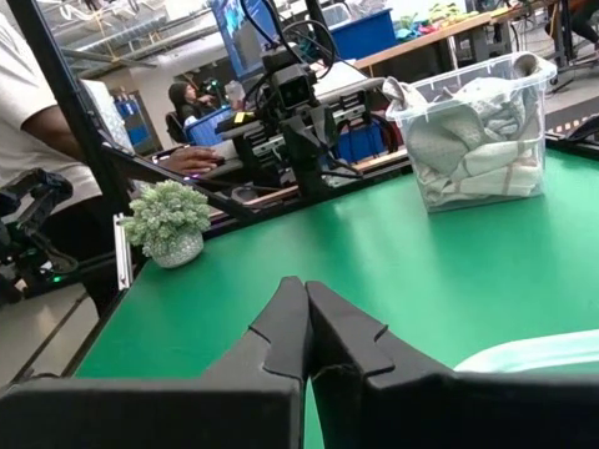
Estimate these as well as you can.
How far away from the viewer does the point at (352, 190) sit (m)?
approx. 0.781 metres

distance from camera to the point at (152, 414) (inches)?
approx. 1.3 inches

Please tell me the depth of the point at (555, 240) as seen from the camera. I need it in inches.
approx. 17.3 inches

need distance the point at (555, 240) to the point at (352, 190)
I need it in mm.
approx. 388 millimetres

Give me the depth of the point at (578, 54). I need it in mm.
approx. 4735 millimetres

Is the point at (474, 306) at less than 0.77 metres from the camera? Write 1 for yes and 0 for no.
1

